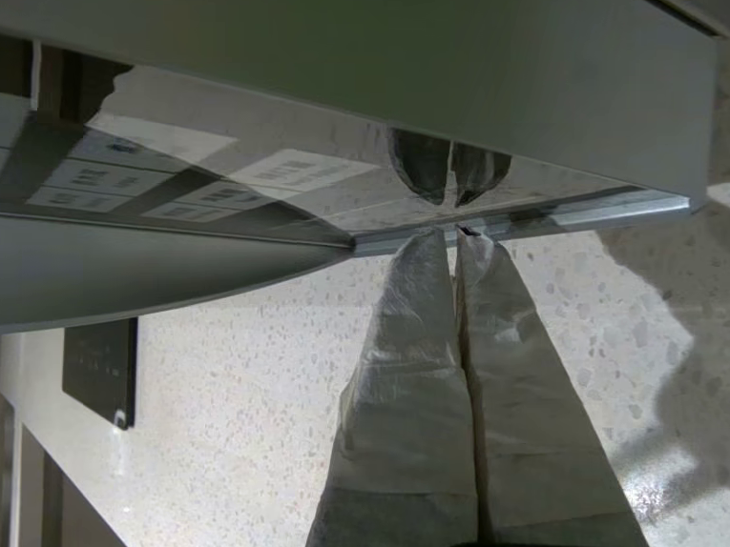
- Estimate the distance between the camera and point (536, 34). Report lengths in millimeters.
- Approximately 73 mm.
- How far is point (274, 228) from me, looking through this camera, in millimeters?
- Approximately 138 mm.
- nearer the camera? point (707, 302) or point (62, 413)
- Point (707, 302).
- Compare point (273, 511) with point (681, 425): which one is closer to the camera?
- Point (681, 425).
- Determine the distance from point (274, 228) to point (89, 526). Report lengths in millimeters.
- Approximately 1258 mm.
- Quick check: how far is point (62, 413) from point (273, 511), in millimeters?
- Approximately 569 mm.
- How far is point (681, 425) from point (536, 34), in millimeters?
- Approximately 96 mm.
